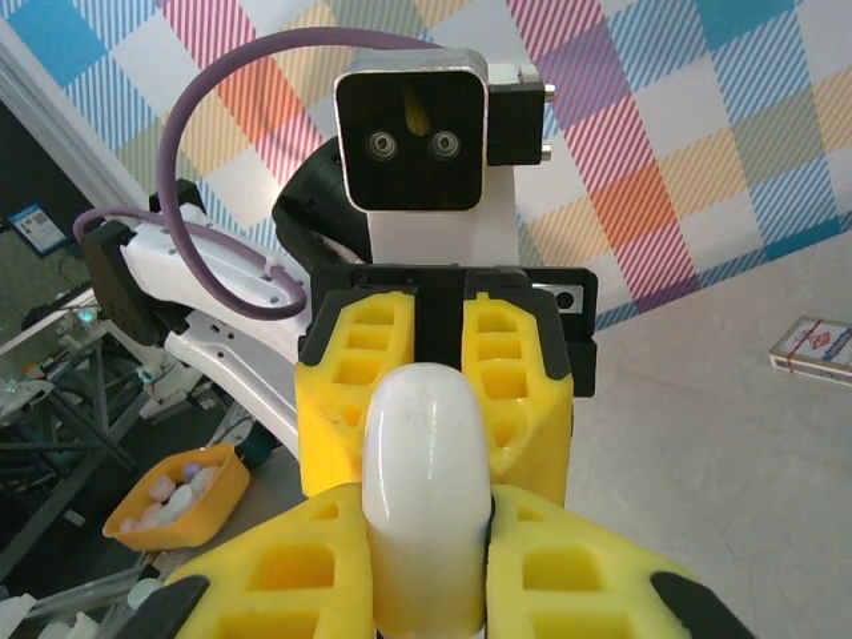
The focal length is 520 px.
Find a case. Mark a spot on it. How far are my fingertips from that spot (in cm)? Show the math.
Where the fingertips would meet: pixel (428, 518), depth ≈ 9.3 cm
Case: pixel (426, 499), depth ≈ 7.3 cm
Ahead = object depth − fingertip depth = 7.3 − 9.3 = -2.0 cm
Right of the fingertips ≈ -0.1 cm
Down from the fingertips ≈ -1.0 cm
Distance = √(ahead² + right² + down²) = √((-2.0)² + (-0.1)² + (-1.0)²) = 2.2 cm
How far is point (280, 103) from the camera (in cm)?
64.6
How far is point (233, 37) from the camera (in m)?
0.614
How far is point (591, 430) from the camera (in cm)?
56.6
